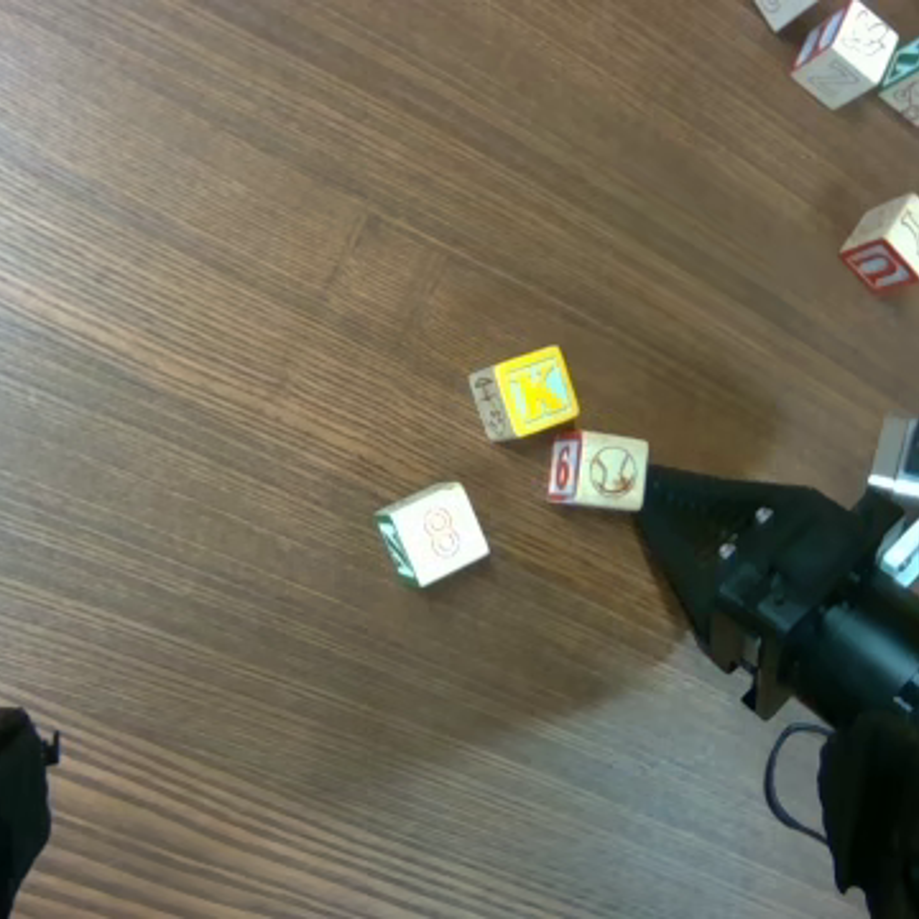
<question>Would pushing the baseball cube @ 598,460 away from the pale cube @ 435,539 send it rightward in this image?</question>
<answer>yes</answer>
<question>Rotate the picture 90 degrees clockwise: which edge, top or bottom, is the baseball cube @ 598,460 now closer to?</question>
<answer>bottom</answer>
